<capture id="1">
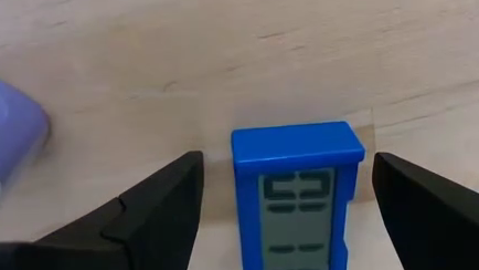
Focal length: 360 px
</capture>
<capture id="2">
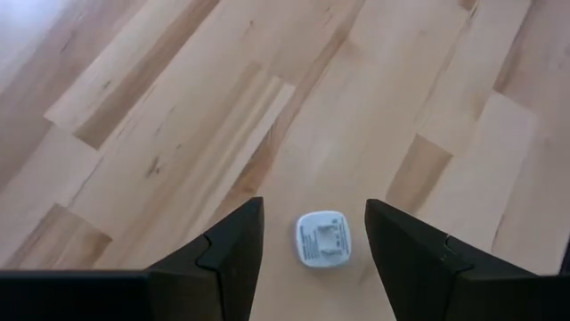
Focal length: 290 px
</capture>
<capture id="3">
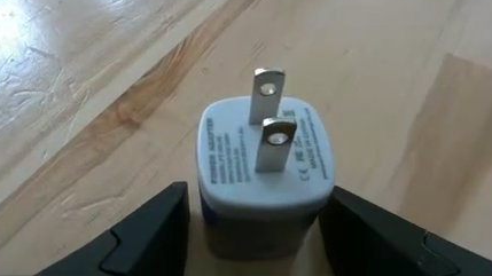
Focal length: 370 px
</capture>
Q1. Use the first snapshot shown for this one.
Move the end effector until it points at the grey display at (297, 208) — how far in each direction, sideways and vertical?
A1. 0.2 cm right, then 0.7 cm down

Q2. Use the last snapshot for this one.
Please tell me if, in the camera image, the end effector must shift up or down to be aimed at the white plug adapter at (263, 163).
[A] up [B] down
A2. [A] up

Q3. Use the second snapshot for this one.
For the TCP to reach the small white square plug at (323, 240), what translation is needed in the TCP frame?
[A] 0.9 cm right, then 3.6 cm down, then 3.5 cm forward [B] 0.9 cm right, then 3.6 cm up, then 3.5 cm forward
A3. [A] 0.9 cm right, then 3.6 cm down, then 3.5 cm forward

